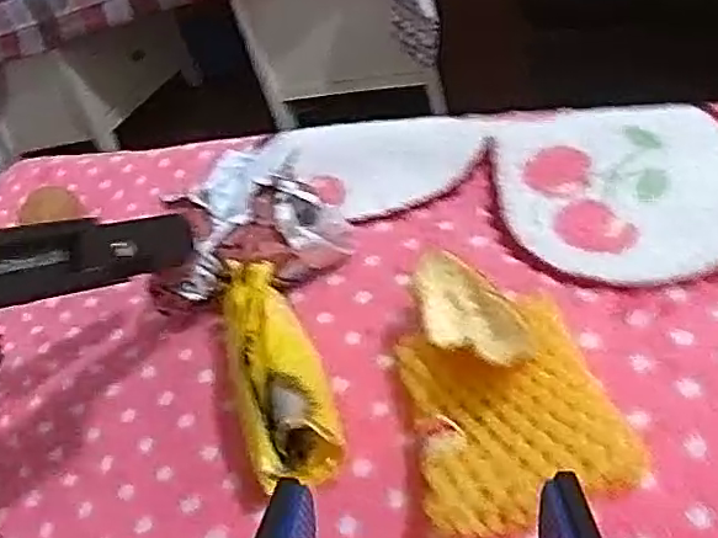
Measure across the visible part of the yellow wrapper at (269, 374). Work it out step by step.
True size: about 3.0 cm
Edge pixels: (230, 384), (321, 362)
Size in pixels = sqrt((321 - 230)^2 + (384 - 362)^2) = 94 px
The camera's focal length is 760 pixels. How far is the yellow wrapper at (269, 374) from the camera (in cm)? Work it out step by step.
Depth = focal length * true size / size in pixels = 760 * 3.0 / 94 = 24.3 cm
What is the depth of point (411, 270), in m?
0.290
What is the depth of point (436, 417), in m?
0.213
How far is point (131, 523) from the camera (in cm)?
22.6
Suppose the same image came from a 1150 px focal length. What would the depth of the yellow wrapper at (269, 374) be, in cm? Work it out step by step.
Depth = focal length * true size / size in pixels = 1150 * 3.0 / 94 = 36.7 cm
